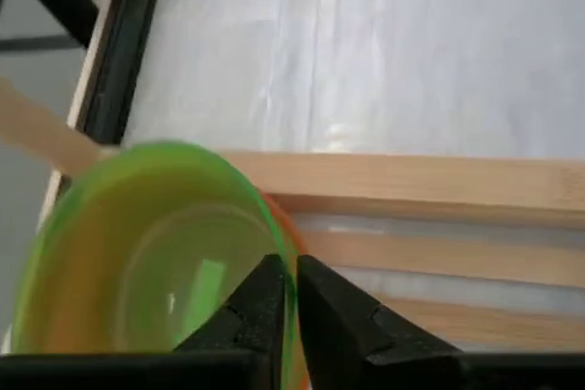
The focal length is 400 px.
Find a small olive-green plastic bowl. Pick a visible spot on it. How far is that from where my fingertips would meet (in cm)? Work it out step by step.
Where the fingertips would meet: at (289, 274), depth ≈ 11.0 cm
Small olive-green plastic bowl: at (160, 230), depth ≈ 14.9 cm
Forward = object depth − fingertip depth = 14.9 − 11.0 = 3.9 cm
Right of the fingertips ≈ -4.5 cm
Down from the fingertips ≈ -0.9 cm
Straight-line distance = √(forward² + right² + down²) = √(3.9² + (-4.5)² + (-0.9)²) = 6.0 cm
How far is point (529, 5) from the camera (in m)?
0.191
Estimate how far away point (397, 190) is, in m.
0.157
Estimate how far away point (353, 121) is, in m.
0.195
